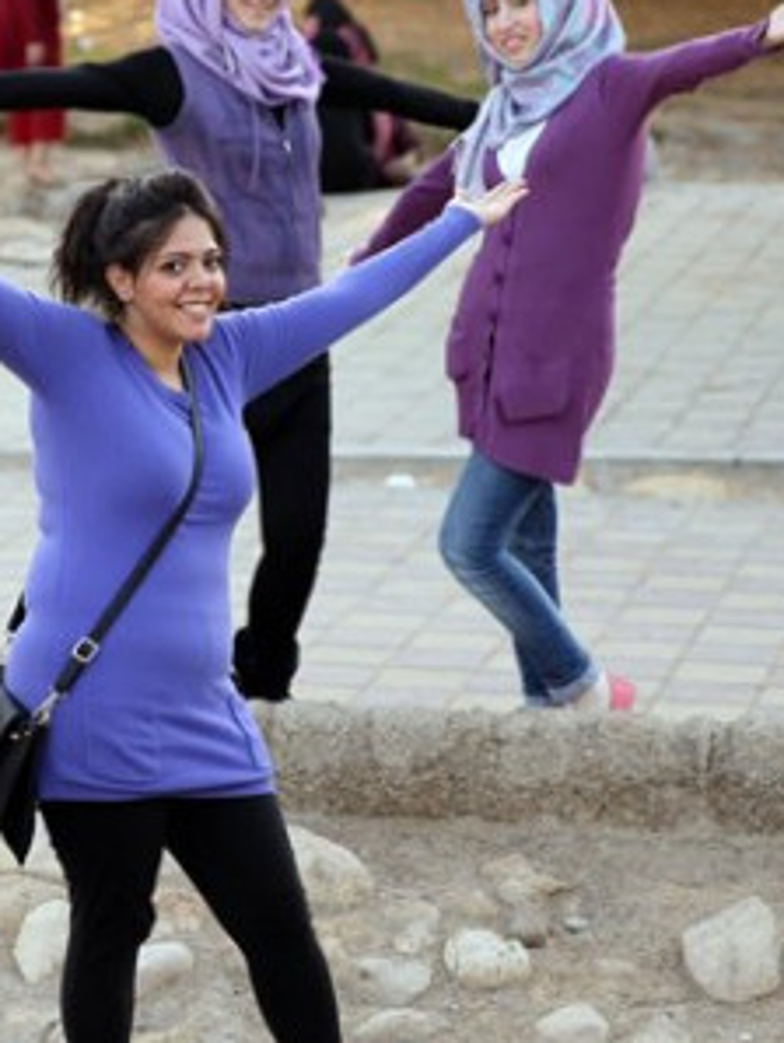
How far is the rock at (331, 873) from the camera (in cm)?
669.5
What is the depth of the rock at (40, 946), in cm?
654.7
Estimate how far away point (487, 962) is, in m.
6.418
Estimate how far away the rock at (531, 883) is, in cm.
670.9
